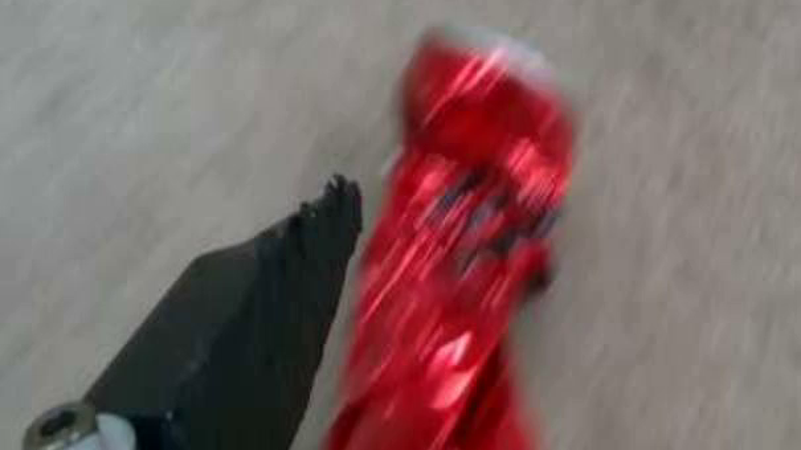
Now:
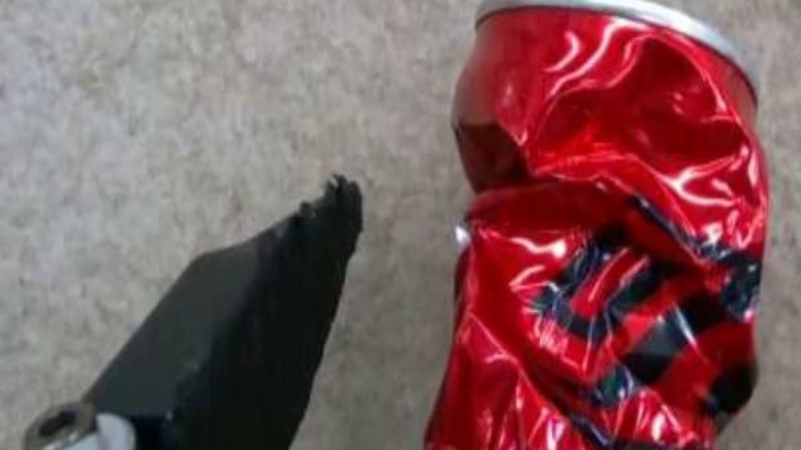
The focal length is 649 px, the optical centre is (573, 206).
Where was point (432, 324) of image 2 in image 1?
[369, 228]
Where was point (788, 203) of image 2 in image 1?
[618, 198]
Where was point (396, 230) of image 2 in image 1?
[352, 165]
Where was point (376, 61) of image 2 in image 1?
[350, 50]
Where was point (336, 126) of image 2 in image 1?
[318, 88]
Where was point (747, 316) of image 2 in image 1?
[552, 243]
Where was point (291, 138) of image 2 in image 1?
[287, 90]
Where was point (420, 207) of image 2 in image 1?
[369, 152]
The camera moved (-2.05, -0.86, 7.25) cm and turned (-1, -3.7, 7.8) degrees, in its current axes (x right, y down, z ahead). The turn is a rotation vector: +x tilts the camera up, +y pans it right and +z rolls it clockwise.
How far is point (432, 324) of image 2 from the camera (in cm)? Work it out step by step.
Same point in image 1: (369, 228)
Lens distortion: small, but non-square pixels can throw off triangulation
Depth by eye ~ 12.9 cm
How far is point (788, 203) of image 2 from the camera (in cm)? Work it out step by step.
Same point in image 1: (618, 198)
Lens distortion: small
Corrected for the turn = (618, 198) rotated by (1, 3.7, -7.8) degrees = (658, 178)
Parallax in x = 658 - 788 = -130 px
Pixels from centre = 658 - 573 = 85 px
Depth = (focal length * move right - pixels from centre * move ahead) / parallax = (649 * (-2.05) - 85 * 7.25) / (-130) = (-1330.45 - 616.25) / (-130) = -1946.7 / (-130) = 15.0 cm
